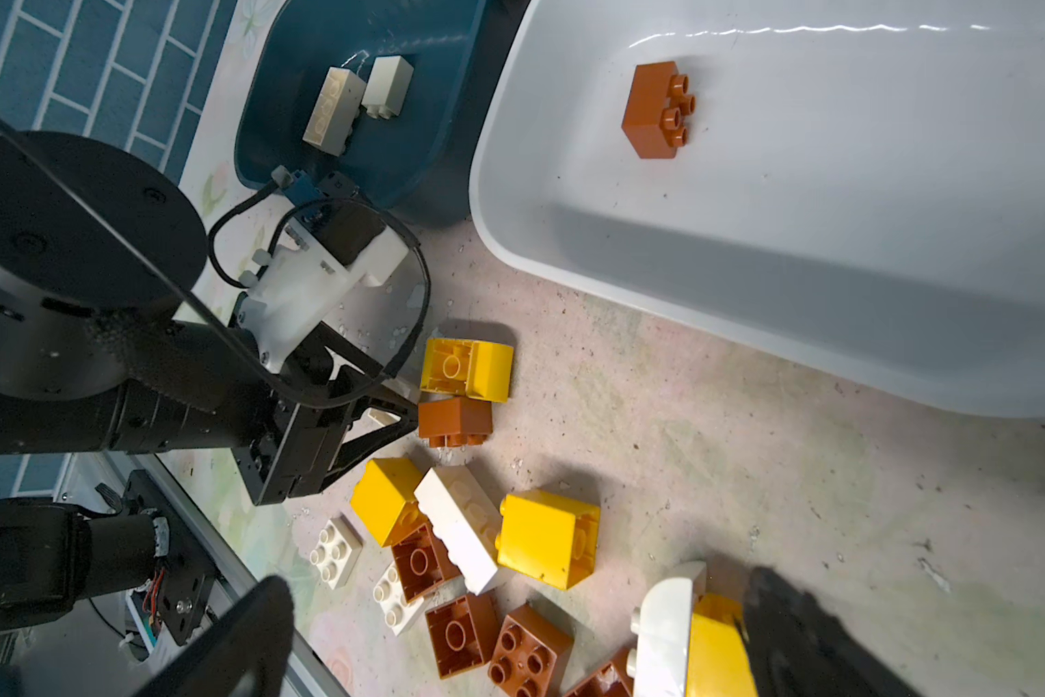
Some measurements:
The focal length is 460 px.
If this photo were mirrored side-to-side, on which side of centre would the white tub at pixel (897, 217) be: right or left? left
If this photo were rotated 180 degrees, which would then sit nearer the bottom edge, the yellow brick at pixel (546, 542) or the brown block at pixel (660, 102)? the brown block
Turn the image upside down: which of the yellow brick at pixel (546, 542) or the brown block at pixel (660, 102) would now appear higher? the yellow brick
